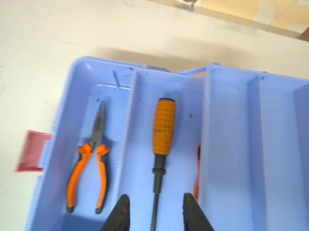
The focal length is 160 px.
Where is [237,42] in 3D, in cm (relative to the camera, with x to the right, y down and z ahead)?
(18.3, -15.1, 34.0)

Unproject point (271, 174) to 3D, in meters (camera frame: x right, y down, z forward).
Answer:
(0.124, 0.059, 0.164)

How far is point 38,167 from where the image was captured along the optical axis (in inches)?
7.95

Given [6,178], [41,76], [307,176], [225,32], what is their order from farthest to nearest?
[225,32] → [41,76] → [6,178] → [307,176]

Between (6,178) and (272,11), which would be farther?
(272,11)

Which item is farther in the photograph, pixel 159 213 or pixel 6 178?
pixel 6 178

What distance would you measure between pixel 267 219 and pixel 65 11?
18.02 inches

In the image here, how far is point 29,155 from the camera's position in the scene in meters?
0.198

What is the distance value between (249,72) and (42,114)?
0.325 m

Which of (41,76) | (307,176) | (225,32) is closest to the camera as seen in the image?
(307,176)

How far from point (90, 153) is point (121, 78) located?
12.6 centimetres

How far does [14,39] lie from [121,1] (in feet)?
0.742

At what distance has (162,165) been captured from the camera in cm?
18.6

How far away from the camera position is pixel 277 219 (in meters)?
0.153

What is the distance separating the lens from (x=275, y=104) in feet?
0.606

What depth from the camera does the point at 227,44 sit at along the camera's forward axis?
1.105 feet

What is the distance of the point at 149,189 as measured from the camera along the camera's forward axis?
7.34 inches

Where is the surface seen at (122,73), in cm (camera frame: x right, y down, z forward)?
(-4.9, -6.0, 23.7)

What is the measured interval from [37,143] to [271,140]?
28.4 centimetres

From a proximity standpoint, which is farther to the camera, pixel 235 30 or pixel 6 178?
pixel 235 30

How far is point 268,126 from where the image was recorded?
177 millimetres

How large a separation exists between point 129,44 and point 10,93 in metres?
0.234

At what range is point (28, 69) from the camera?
29.5 cm
